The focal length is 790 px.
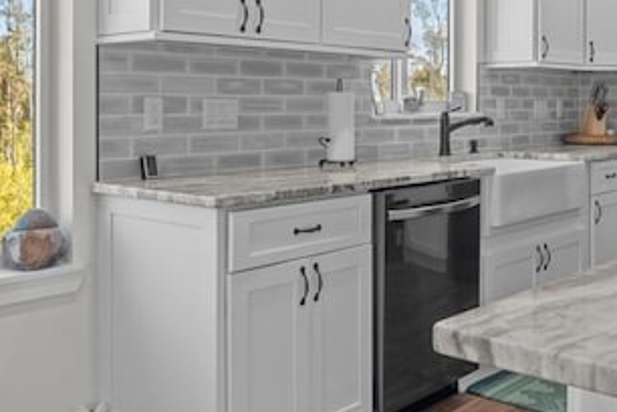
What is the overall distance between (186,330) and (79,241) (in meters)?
0.54

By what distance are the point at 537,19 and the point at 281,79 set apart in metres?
1.65

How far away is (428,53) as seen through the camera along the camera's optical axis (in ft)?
13.4

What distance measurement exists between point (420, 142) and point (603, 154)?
3.40 feet

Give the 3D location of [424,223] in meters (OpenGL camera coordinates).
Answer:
(0.44, -0.06, -2.95)

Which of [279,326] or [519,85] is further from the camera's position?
[519,85]

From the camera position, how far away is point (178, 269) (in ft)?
8.11

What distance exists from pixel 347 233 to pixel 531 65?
1.96 m

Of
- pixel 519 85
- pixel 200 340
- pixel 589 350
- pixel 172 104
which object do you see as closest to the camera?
pixel 589 350

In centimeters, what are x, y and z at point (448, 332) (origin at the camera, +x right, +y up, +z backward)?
(15, -13, -82)

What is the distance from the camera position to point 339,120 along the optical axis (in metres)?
3.22

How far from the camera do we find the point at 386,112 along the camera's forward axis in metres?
3.79

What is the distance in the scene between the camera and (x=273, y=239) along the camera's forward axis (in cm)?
246

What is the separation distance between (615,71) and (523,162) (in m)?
1.40

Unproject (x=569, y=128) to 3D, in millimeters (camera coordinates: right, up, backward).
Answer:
(1707, 502, -4995)

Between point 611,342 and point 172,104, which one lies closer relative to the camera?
point 611,342

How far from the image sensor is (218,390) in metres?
2.39

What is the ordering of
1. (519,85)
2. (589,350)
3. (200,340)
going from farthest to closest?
(519,85) > (200,340) > (589,350)

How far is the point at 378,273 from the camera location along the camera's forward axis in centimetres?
279

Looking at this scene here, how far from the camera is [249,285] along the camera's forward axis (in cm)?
240

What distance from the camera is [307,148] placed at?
11.1ft

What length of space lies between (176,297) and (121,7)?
94cm
